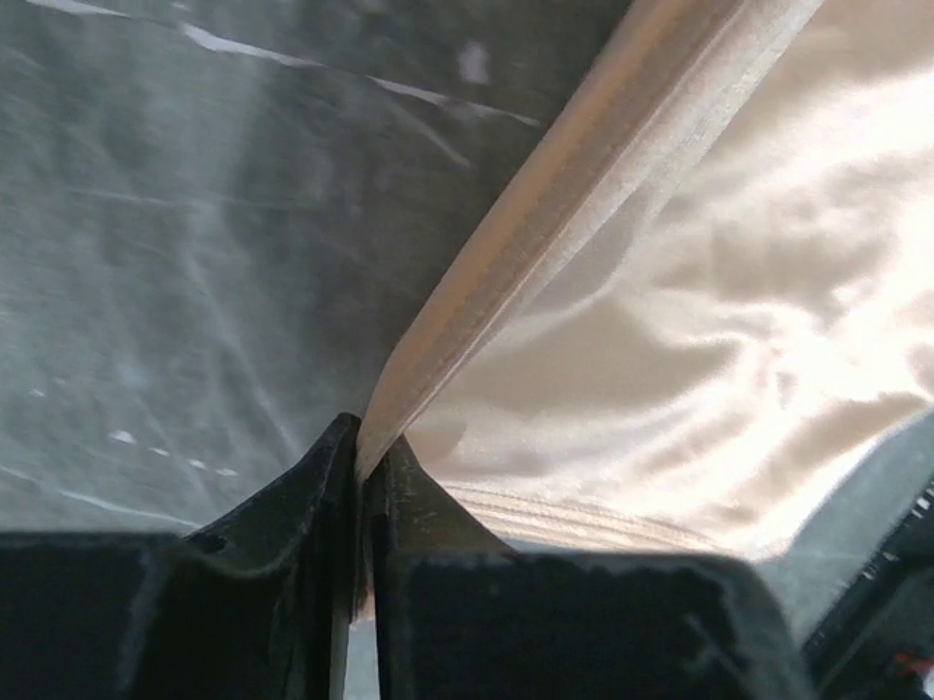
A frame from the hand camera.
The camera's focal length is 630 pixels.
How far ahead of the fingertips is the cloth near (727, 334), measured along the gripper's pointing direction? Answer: 4.9 cm
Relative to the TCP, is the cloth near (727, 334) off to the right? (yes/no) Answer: yes
